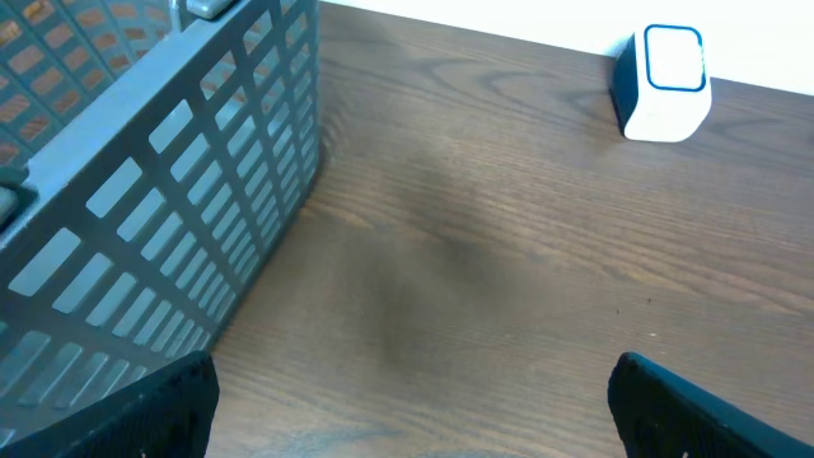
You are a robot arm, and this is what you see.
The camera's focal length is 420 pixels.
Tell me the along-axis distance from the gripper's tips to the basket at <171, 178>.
around 11.5 centimetres
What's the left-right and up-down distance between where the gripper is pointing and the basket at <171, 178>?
left: 11.3 centimetres and up: 0.8 centimetres
